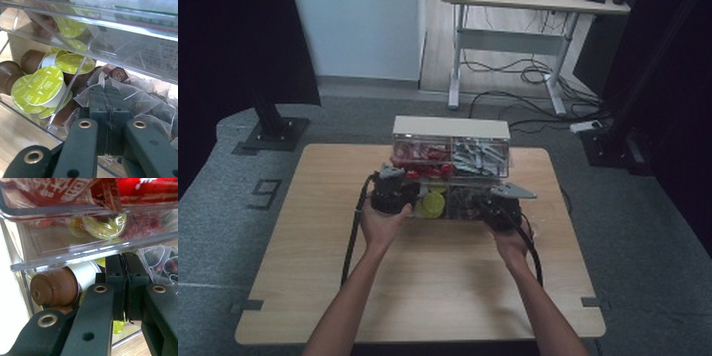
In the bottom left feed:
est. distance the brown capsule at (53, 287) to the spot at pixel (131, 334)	3.6 inches
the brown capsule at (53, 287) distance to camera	6.6 inches
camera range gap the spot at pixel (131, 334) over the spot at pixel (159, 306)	3.8 inches
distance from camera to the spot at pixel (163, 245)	9.3 inches
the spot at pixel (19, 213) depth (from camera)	1.9 inches
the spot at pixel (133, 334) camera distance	6.2 inches
